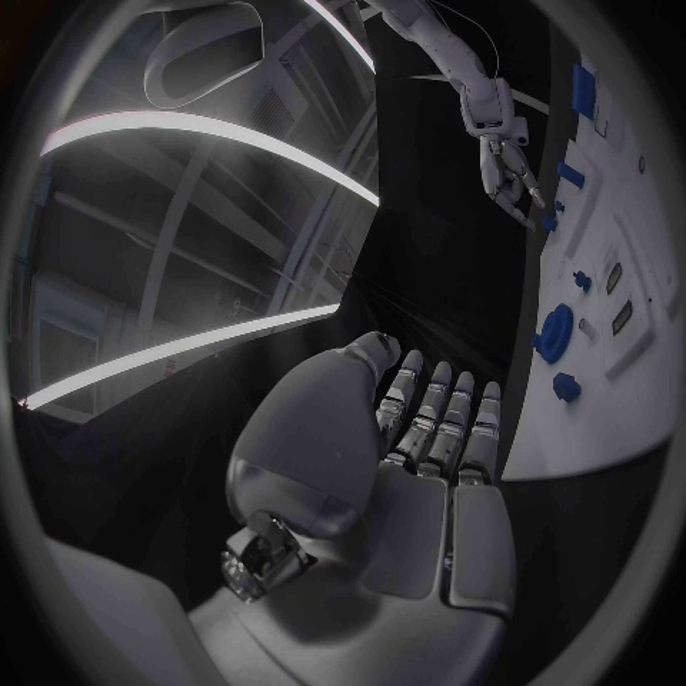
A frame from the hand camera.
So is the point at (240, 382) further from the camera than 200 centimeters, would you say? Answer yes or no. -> No
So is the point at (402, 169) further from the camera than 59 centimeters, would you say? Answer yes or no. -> Yes
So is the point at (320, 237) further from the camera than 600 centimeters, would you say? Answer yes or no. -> No
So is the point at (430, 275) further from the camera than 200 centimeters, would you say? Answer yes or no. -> No
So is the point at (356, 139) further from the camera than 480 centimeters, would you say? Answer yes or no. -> No
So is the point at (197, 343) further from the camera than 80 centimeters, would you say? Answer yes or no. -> Yes
